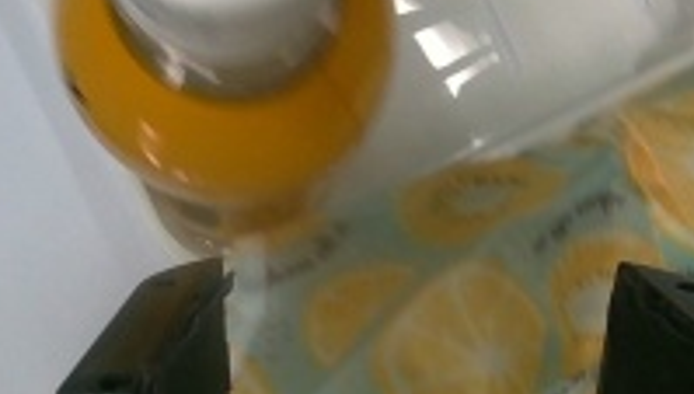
(1) Is the distance from the camera to the point at [256, 266] smaller than the distance from the camera to the white cap located at [224, 26]? Answer in JSON.
Solution: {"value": false}
(2) what's the real distance the white cap located at [224, 26] to the point at [99, 36]
Give it in m. Answer in JSON.
Solution: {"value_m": 0.03}
(3) Range to the point at [99, 36] in m? Answer in JSON.
Solution: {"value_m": 0.12}
(4) depth of the point at [22, 99]
Give it in m. Answer in JSON.
Solution: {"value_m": 0.25}
(5) How far is it from the point at [176, 15] over to the point at [496, 315] in m? Answer in JSON.
Solution: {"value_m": 0.11}
(6) From where this photo was taken, how far away is the point at [64, 336] in m? Answer in JSON.
Solution: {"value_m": 0.24}
(7) Tell me the distance between the camera and the point at [141, 388]. Give it in m. Answer in JSON.
Solution: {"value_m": 0.07}
(8) camera to the point at [176, 15] distance pls
Give it in m. Answer in JSON.
Solution: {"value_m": 0.09}
